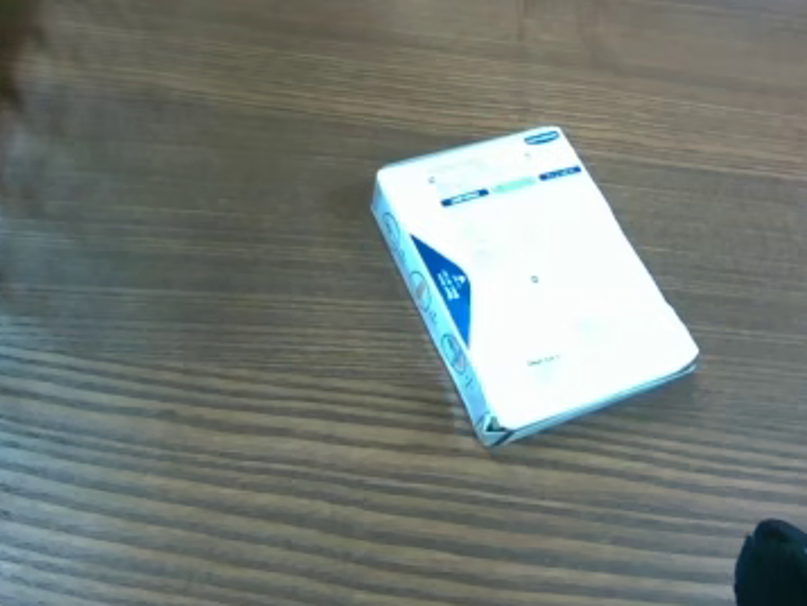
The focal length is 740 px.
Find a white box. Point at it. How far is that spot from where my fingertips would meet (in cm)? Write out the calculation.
Where the fingertips would meet: pixel (360, 564), depth ~ 9.5 cm
White box: pixel (557, 329), depth ~ 24.9 cm
Ahead = object depth - fingertip depth = 24.9 - 9.5 = 15.4 cm
Right of the fingertips ~ 6.5 cm
Down from the fingertips ~ -2.6 cm
Total distance = sqrt(ahead**2 + right**2 + down**2) = sqrt(15.4**2 + 6.5**2 + (-2.6)**2) = 16.9 cm
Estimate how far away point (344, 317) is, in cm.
27.0
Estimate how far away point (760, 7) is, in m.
0.38
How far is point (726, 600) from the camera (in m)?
0.24
